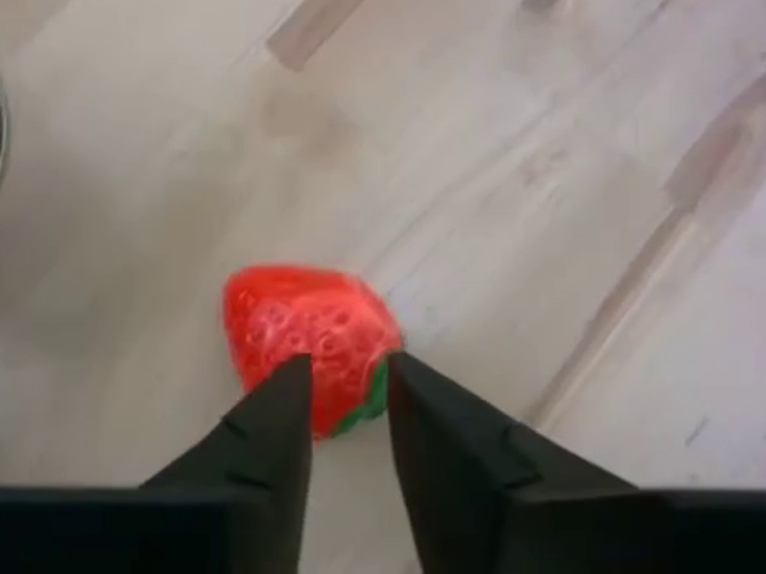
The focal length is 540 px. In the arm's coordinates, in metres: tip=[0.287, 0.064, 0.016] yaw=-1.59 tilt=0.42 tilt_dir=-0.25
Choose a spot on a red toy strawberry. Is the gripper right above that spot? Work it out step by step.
Red toy strawberry: pixel (300, 330)
Where the gripper would land: (345, 367)
Error right in the image: about -0.010 m
Error up in the image: about 0.008 m
Image right, in the arm's axes = (cos(yaw), sin(yaw)) = (cos(-1.59), sin(-1.59)) = (-0.019, -1.000)
Image up, in the arm's axes = (-sin(yaw), cos(yaw)) = (1.000, -0.019)
Move = error right * image right + error up * image up = -0.010 * (-0.019, -1.000) + 0.008 * (1.000, -0.019) = (0.008, 0.010) m
Target = tip + move = (0.287, 0.064) + (0.008, 0.010) = (0.295, 0.074) m
Distance to move = sqrt(0.008^2 + 0.010^2) = 0.013 m
Lined up (within 0.02 m)? 0.013 < 0.02, so yes
